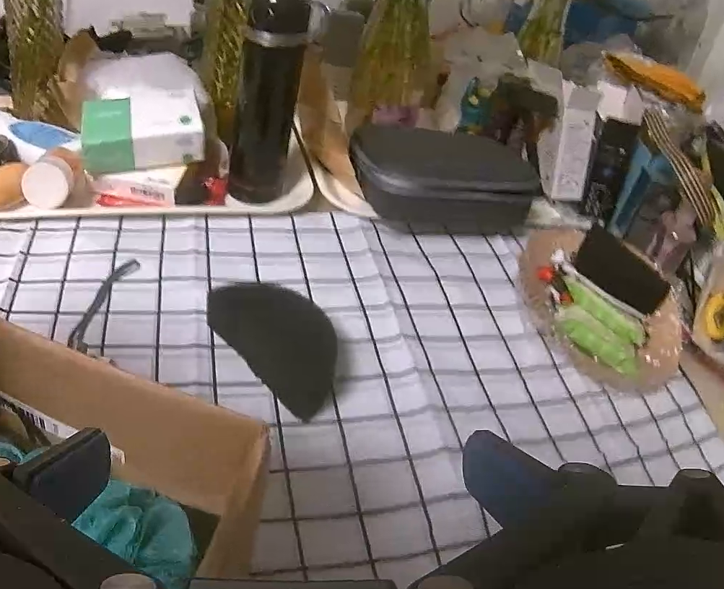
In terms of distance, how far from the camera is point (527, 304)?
569mm

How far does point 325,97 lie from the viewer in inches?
22.11

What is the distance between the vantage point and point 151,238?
523 millimetres

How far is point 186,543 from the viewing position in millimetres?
217

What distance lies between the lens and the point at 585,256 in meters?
0.61

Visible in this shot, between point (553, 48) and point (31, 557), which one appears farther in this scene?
point (553, 48)

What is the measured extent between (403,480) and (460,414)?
0.282 feet

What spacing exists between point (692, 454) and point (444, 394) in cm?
28.3

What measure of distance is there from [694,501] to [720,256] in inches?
22.99

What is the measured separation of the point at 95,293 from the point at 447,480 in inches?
13.65

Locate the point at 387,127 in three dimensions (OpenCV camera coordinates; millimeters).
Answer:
(35, -209, 659)

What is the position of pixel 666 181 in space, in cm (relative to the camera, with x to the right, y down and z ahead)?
(39.4, -14.4, 60.5)

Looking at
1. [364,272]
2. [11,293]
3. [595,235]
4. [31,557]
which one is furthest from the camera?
[595,235]

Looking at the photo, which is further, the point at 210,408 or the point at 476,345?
the point at 476,345

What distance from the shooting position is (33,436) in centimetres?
24.4

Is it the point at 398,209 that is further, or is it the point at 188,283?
the point at 398,209

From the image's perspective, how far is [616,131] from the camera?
0.64m

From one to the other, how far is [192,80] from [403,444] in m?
0.50

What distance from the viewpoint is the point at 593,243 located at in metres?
0.61

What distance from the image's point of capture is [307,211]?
2.002 feet

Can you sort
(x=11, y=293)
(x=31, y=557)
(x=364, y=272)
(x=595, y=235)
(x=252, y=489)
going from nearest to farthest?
(x=31, y=557), (x=252, y=489), (x=11, y=293), (x=364, y=272), (x=595, y=235)

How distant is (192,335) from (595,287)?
1.398 feet

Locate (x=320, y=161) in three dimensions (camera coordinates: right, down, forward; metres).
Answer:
(-0.048, -0.163, 0.650)
